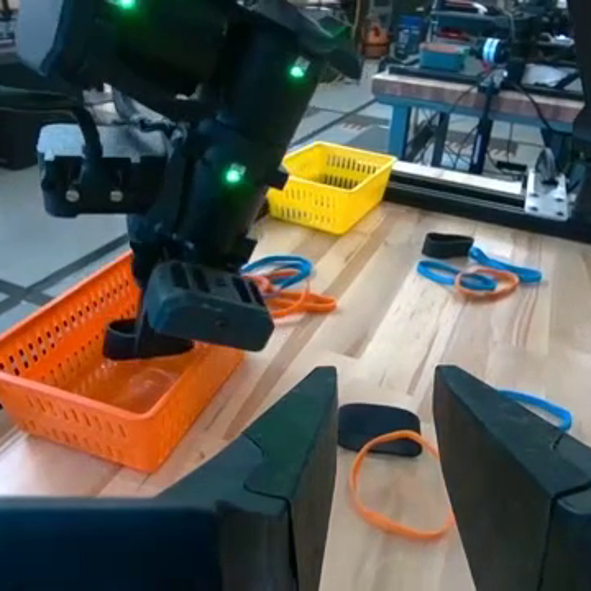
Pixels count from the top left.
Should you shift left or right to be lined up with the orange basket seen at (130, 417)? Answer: Going by the photo, left.
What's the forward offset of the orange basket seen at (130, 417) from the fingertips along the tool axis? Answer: Something like 12.2 cm.
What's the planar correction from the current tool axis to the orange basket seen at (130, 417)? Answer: Move 11.2 cm left and 8.4 cm down.
